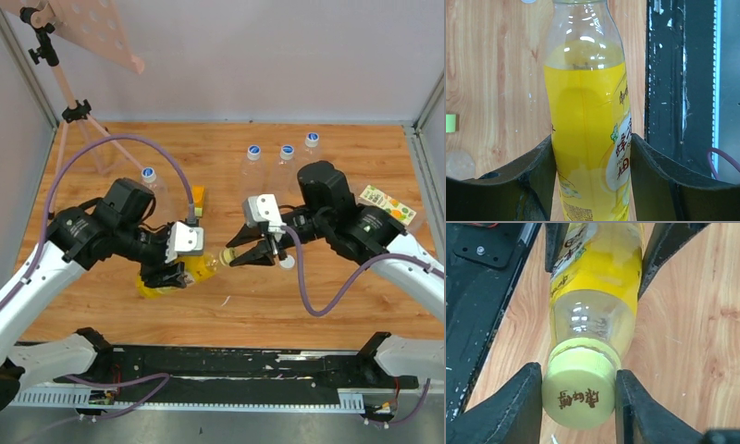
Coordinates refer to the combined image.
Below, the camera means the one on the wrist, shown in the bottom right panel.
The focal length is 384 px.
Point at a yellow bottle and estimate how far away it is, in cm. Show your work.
Pixel: (599, 251)
Opposite edges: (549, 305), (636, 316)
Apparent span = sqrt((636 - 549)**2 + (316 - 305)**2) = 88 px
True span ~ 4.3 cm
Distance from the camera = focal length * true span / apparent span = 384 * 4.3 / 88 = 18.8 cm
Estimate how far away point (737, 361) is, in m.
0.495
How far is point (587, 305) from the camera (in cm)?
17.9
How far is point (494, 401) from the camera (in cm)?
10.6
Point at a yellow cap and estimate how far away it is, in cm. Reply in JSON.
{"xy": [578, 399], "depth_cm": 13.9}
